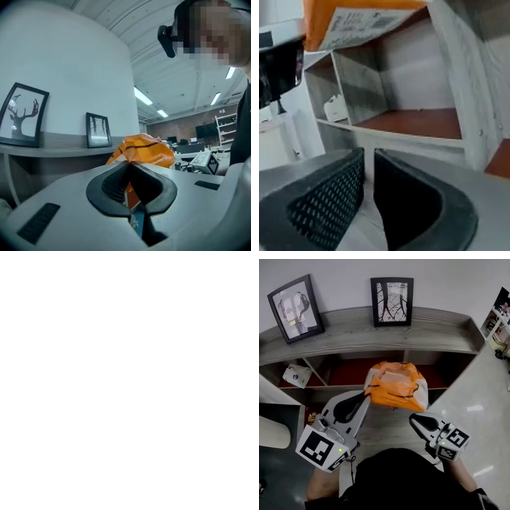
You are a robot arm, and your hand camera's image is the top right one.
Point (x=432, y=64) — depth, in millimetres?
366 millimetres
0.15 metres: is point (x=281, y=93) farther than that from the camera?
yes
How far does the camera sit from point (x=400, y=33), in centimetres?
39.1 centimetres
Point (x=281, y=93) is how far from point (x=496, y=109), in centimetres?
35.7 centimetres
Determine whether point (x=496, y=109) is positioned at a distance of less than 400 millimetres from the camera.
yes
